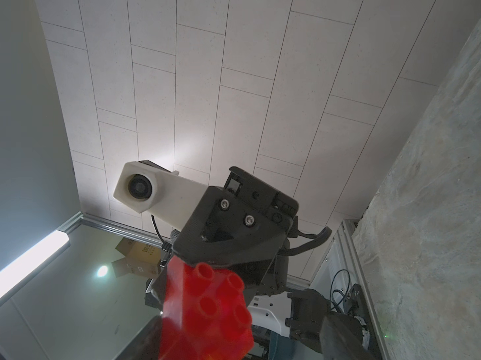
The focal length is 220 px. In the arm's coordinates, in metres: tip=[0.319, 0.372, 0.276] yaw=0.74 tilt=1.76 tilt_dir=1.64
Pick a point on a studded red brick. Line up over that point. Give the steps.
Studded red brick: at (207, 314)
Going straight down, the gripper lands at: (245, 324)
Offset right in the image ≈ 0.000 m
Offset up in the image ≈ -0.007 m (as if seen from straight overhead; perspective puts the point's pixel above the landing spot)
Image right, in the arm's axes = (cos(yaw), sin(yaw)) = (cos(0.74), sin(0.74)) = (0.738, 0.674)
Image up, in the arm's axes = (-sin(yaw), cos(yaw)) = (-0.674, 0.738)
Move = offset right · image right + offset up · image up = 0.000 · (0.738, 0.674) + (-0.007) · (-0.674, 0.738) = (0.005, -0.005) m
Goal = tip + move = (0.319, 0.372) + (0.005, -0.005) = (0.324, 0.367) m
Length of the move = √(0.005² + (-0.005)²) = 0.007 m
Already lined up (within 0.02 m)? 0.007 < 0.02, so yes
